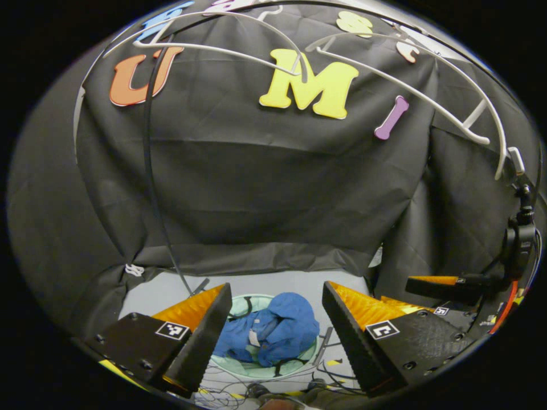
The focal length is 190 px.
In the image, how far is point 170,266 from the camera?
3.007 ft

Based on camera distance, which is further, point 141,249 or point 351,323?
point 141,249

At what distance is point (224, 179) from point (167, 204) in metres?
0.288

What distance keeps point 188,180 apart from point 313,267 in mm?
855

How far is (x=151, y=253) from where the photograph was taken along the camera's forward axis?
851 millimetres

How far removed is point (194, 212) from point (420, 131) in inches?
45.98

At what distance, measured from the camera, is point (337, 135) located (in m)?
0.608

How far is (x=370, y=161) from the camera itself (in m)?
0.713

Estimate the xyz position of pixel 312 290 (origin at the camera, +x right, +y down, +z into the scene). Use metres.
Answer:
(0.224, 0.565, 0.934)

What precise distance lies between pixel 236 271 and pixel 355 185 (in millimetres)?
817

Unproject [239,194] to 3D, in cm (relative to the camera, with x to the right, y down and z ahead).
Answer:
(-13.6, -4.8, 72.2)

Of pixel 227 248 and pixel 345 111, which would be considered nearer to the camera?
pixel 345 111

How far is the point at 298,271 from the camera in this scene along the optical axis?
1038 millimetres

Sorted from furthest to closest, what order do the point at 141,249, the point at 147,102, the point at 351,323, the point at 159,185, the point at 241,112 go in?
1. the point at 141,249
2. the point at 159,185
3. the point at 241,112
4. the point at 147,102
5. the point at 351,323

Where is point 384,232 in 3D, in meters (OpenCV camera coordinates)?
(0.605, 0.166, 0.856)

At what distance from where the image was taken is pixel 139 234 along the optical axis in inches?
30.10

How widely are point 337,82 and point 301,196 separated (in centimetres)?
55.0

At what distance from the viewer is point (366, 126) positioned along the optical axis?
1.955 ft

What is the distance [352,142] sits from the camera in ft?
2.093

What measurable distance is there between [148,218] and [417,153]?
1369mm

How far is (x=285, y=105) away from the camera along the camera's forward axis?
0.510m

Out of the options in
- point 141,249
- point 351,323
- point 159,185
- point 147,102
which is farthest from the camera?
point 141,249

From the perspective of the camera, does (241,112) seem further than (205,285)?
No
